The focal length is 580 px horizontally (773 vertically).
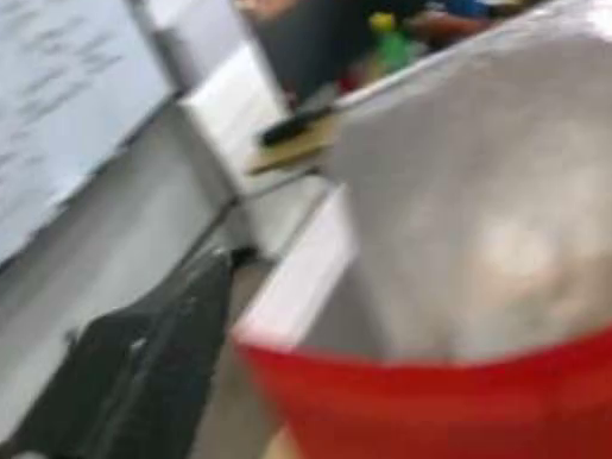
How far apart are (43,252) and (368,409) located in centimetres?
254.5

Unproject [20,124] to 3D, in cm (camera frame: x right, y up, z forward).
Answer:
(-106.8, 30.2, 235.6)

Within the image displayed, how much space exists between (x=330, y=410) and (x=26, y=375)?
2.507 meters

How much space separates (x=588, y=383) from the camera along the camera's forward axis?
16.6cm

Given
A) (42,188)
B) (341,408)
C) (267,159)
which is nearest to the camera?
(341,408)

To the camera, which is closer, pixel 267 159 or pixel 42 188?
pixel 267 159

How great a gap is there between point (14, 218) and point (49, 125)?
1.018ft

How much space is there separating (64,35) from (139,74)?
341mm

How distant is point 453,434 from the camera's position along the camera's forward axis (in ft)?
0.634

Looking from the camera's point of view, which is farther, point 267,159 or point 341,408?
point 267,159

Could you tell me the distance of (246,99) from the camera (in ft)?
6.374

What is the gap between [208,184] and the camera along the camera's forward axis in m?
3.127

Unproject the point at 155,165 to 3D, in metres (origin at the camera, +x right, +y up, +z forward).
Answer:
(-0.715, 0.233, 2.929)

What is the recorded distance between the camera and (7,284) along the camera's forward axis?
7.917 feet

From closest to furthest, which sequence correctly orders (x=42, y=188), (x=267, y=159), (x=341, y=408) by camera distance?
(x=341, y=408), (x=267, y=159), (x=42, y=188)

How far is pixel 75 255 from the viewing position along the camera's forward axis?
2615mm

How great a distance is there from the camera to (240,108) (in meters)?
1.915

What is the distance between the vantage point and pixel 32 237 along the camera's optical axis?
2.352m

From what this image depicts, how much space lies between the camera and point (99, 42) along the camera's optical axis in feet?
8.594

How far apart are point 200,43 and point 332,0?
1751 mm

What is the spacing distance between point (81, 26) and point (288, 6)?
1584 mm

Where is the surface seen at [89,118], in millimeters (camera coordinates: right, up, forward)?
(-890, 351, 2560)
